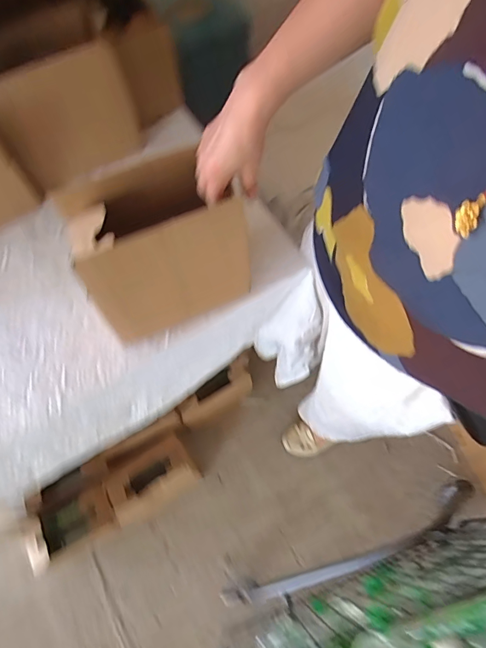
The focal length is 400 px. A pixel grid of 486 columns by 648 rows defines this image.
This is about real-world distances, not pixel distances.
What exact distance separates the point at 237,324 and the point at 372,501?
0.786 metres

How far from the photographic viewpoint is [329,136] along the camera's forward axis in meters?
1.017

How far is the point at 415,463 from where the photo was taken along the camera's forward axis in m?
1.194

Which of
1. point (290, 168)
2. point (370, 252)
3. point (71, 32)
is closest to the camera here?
point (370, 252)

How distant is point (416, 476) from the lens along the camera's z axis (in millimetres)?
1196

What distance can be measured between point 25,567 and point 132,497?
40.9cm

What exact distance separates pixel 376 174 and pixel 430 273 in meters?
0.086

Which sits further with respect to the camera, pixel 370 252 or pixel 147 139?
pixel 147 139

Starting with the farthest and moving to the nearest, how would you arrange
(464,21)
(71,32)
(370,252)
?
(71,32), (370,252), (464,21)

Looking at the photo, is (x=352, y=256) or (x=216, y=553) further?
(x=216, y=553)

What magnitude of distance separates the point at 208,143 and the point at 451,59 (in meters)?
0.316

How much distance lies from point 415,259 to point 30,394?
1.967 ft

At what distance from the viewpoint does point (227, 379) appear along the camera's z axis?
1.132m

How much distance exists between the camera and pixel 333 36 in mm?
397

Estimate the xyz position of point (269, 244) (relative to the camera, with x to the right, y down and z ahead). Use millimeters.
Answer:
(47, -141, 708)

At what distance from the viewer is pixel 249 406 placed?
4.282ft

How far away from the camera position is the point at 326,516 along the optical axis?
1.169 meters

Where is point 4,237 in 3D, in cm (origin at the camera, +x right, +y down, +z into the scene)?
(-46.1, -16.8, 77.4)

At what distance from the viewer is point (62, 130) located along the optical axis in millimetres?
728

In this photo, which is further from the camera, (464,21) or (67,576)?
(67,576)

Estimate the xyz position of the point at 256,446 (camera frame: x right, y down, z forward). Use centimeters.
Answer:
(4.3, 38.8, 126.9)

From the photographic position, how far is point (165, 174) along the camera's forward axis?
0.547m

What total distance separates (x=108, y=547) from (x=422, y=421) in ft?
3.453
